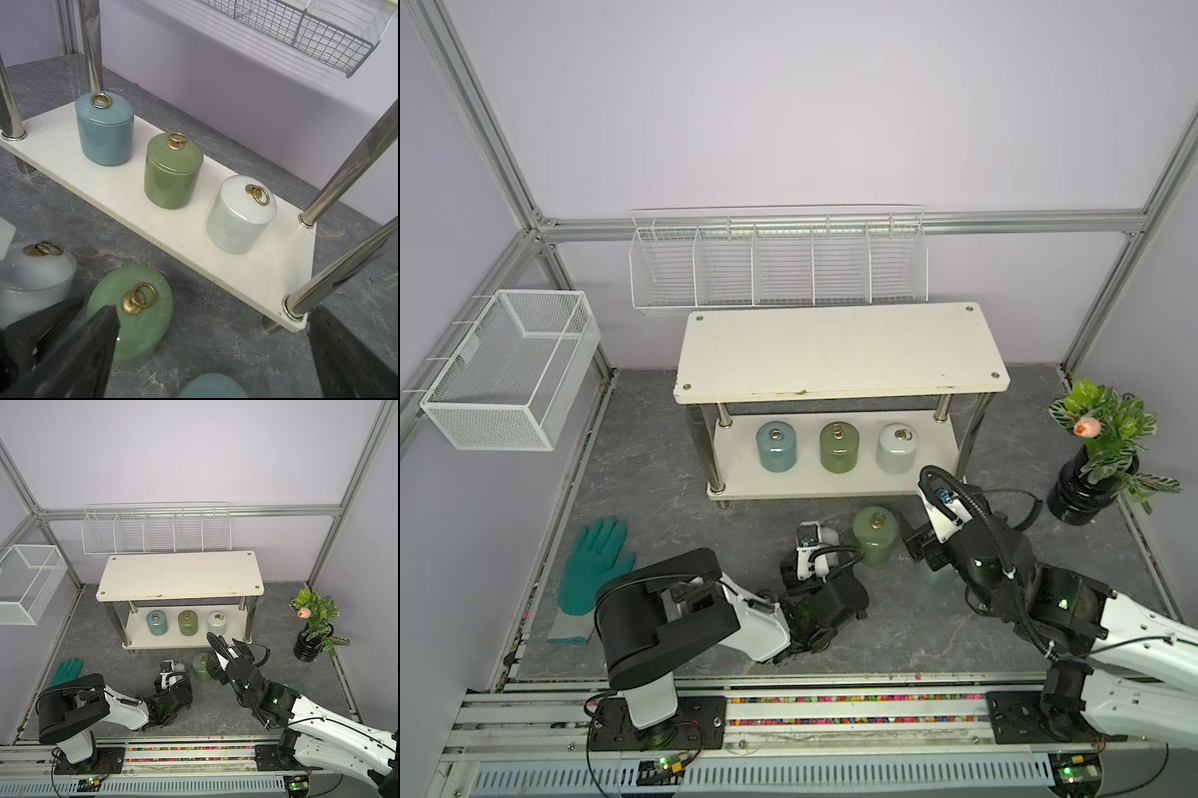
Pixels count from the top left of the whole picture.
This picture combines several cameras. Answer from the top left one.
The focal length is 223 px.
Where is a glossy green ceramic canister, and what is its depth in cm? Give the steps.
Location: (138, 330)
Edge pixels: (110, 273), (155, 349)
Apparent size = sqrt((155 - 110)^2 + (349 - 273)^2) = 88 px
True size: about 8.0 cm
Distance = focal length * true size / apparent size = 223 * 8.0 / 88 = 20.3 cm
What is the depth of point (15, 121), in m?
0.316
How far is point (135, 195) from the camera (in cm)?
33.0
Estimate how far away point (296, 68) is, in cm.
48.7
